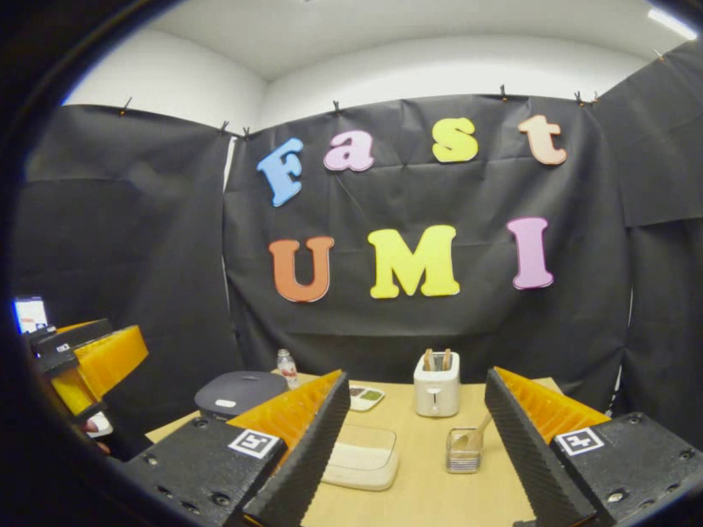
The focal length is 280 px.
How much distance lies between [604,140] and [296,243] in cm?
156.6

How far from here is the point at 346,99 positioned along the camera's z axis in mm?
1295

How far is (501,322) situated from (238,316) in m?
1.251

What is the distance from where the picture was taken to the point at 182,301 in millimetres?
1098

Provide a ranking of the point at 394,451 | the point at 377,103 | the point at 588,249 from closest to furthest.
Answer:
the point at 394,451
the point at 588,249
the point at 377,103

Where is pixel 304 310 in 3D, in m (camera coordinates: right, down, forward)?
(-0.221, 0.237, 1.221)

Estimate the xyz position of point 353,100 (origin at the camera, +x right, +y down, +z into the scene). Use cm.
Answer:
(-4.8, -102.0, 126.9)

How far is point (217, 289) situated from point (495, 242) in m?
1.293

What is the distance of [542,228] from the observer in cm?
88.3

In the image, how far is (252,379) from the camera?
65.5cm

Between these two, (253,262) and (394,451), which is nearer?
(394,451)

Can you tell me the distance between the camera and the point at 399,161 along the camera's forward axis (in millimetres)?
1137

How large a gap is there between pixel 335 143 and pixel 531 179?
93.4 centimetres

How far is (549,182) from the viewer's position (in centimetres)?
86.7

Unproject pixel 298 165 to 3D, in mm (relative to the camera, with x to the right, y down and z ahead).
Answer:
(-283, -538, 1259)

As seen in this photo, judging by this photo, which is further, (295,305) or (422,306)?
(295,305)

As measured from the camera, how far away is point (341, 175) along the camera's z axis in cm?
122.3

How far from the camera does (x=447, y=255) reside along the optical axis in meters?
1.049

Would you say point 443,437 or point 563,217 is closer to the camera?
point 443,437

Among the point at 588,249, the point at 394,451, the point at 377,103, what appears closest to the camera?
the point at 394,451

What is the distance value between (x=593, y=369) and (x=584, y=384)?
9.2cm

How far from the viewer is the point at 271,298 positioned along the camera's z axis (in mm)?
1266

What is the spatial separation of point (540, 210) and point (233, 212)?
1432mm
